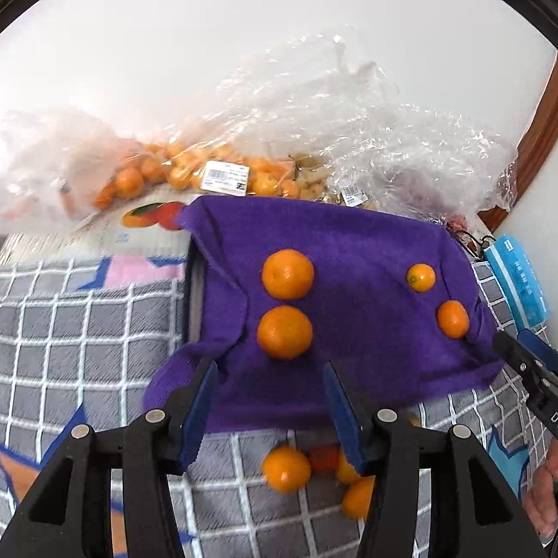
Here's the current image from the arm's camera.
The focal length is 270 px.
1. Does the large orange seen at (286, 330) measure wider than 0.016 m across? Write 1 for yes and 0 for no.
1
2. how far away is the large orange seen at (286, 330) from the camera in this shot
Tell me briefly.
Depth: 0.188 m.
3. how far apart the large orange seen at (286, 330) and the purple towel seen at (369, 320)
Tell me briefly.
About 0.098 m, straight-line.
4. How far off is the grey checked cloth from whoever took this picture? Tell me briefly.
Close to 0.170 m.
